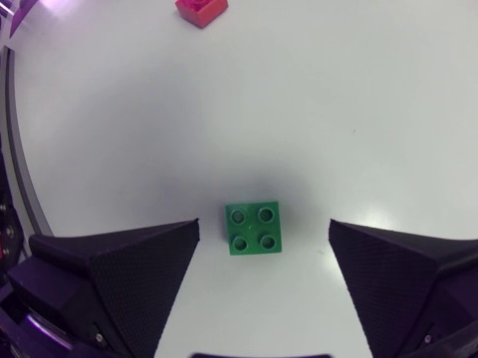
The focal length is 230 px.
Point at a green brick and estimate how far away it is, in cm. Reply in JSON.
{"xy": [254, 229], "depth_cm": 13.1}
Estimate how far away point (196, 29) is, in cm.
16.3
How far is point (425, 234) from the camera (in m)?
0.145
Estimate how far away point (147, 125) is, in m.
0.155
